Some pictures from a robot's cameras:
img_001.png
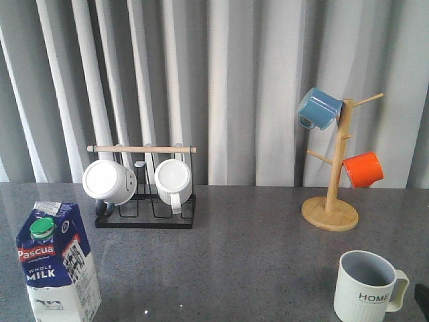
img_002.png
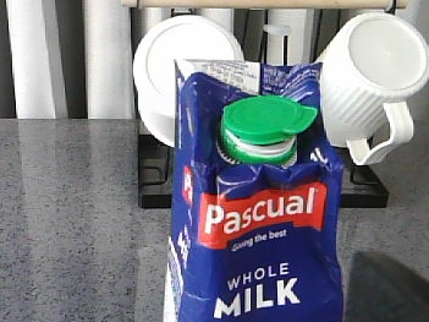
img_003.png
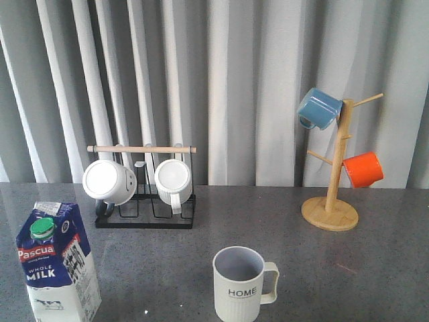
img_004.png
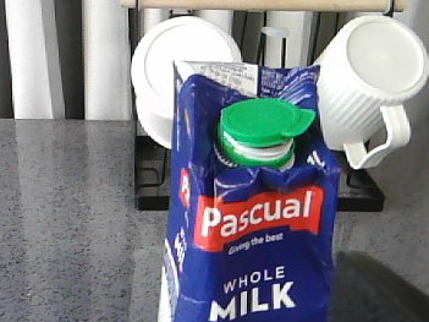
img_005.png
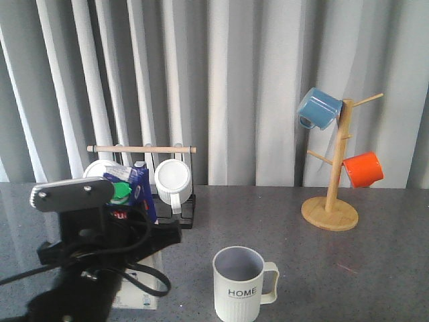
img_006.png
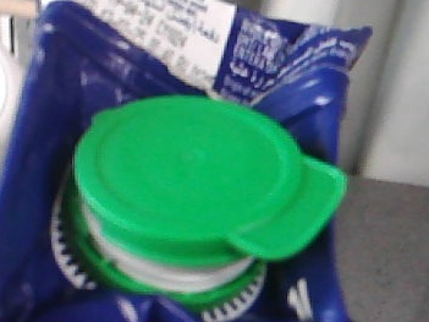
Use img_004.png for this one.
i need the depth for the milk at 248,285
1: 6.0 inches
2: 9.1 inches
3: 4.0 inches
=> 2: 9.1 inches
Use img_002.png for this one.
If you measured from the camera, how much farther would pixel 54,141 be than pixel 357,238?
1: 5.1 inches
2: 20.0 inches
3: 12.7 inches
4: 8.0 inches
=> 1: 5.1 inches
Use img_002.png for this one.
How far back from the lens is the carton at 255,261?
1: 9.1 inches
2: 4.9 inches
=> 1: 9.1 inches
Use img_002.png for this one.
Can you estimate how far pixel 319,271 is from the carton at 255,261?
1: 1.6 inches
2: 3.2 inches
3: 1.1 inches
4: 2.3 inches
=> 3: 1.1 inches
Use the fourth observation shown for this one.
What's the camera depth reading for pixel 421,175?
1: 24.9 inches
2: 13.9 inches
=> 1: 24.9 inches
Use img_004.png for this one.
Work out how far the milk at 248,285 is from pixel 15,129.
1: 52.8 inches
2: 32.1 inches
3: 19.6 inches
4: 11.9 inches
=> 3: 19.6 inches
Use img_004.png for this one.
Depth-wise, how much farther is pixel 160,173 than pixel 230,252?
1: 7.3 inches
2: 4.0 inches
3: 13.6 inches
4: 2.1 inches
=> 3: 13.6 inches
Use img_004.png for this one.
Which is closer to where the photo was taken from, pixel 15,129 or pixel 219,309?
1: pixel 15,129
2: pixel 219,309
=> 2: pixel 219,309
